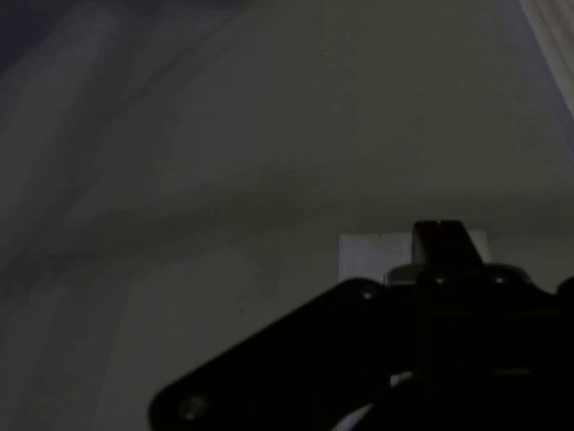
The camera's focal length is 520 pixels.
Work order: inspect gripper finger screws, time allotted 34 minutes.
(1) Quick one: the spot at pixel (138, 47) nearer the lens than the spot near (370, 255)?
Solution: nope
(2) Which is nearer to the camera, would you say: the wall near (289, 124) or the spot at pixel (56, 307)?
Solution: the spot at pixel (56, 307)
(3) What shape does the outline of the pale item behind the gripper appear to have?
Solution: It appears to be rectangular, with straight edges.
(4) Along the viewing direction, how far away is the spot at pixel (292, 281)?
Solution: around 27.7 cm
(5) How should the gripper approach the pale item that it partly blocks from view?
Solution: Slowly and gently
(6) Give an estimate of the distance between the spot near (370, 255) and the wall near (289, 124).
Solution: around 12.6 cm
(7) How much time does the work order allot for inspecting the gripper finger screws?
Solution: The work order allots 34 minutes.
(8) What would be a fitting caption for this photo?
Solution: Dark gripper against a dim, plain surface
